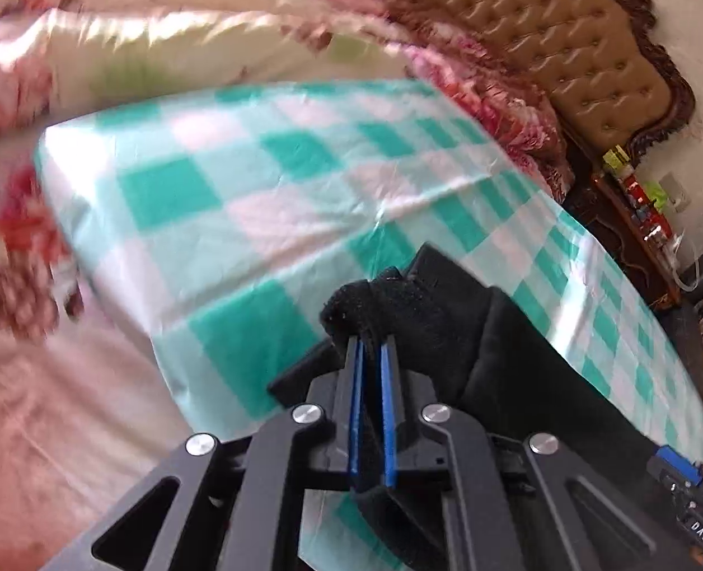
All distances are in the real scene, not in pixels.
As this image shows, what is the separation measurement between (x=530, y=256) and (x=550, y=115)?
94.5cm

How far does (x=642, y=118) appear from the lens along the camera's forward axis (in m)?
0.869

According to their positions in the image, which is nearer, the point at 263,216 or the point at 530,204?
the point at 263,216

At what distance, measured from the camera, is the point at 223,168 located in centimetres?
21.7

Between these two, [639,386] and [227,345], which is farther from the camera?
[639,386]

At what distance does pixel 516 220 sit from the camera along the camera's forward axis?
1.309ft

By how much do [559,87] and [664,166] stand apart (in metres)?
0.581

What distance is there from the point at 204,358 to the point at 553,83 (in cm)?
153.8

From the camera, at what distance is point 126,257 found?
156 mm

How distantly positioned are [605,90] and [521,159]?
0.657m

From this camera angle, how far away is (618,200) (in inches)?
34.25

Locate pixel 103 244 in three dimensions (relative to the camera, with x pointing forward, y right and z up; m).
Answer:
(0.156, -0.140, 0.020)

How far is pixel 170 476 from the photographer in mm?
56

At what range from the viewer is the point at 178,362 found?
5.69 inches

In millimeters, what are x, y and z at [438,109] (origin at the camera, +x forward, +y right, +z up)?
(474, 133, 272)

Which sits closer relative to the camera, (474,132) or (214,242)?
(214,242)

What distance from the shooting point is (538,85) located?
3.347 feet
